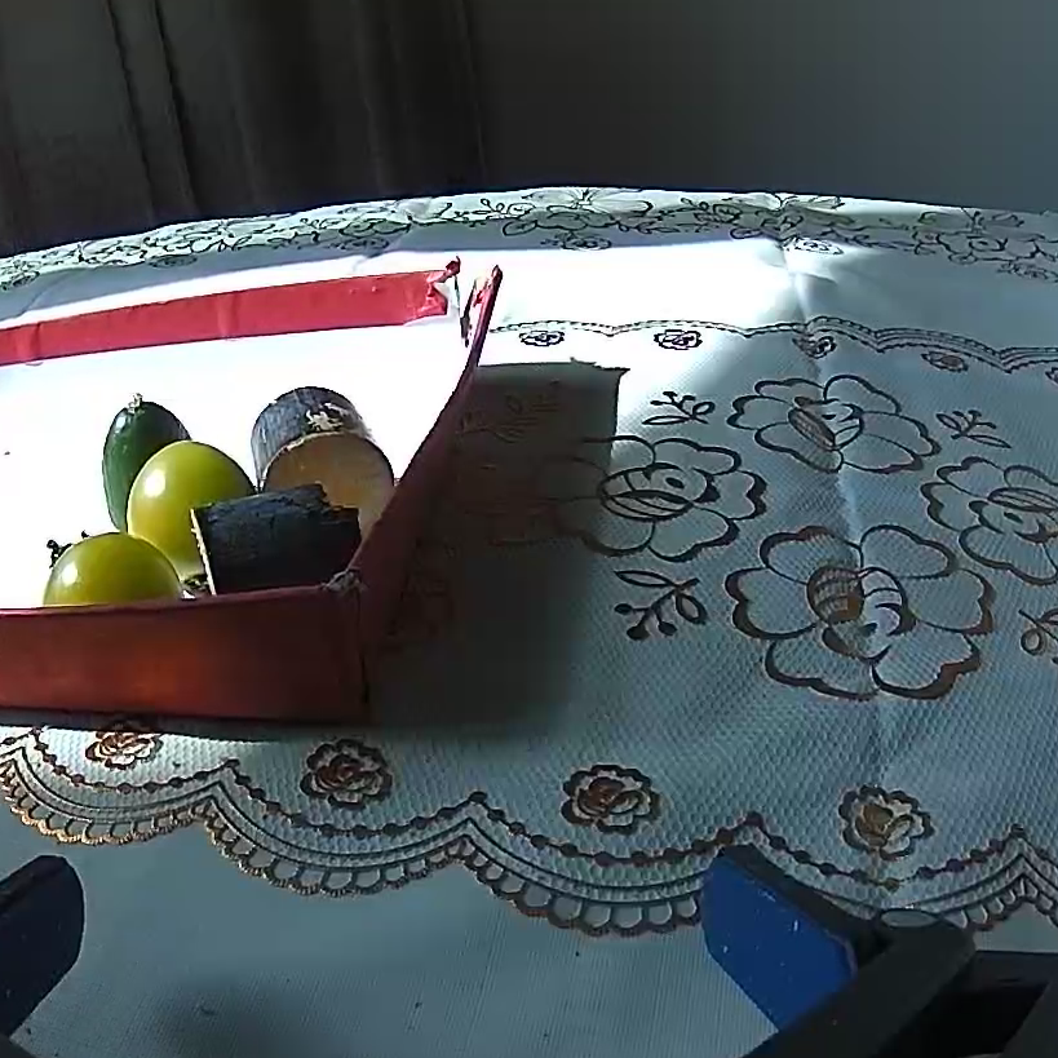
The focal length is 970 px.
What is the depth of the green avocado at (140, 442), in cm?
28.9
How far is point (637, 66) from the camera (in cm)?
106.5
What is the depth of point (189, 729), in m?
0.213
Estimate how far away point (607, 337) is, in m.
0.357
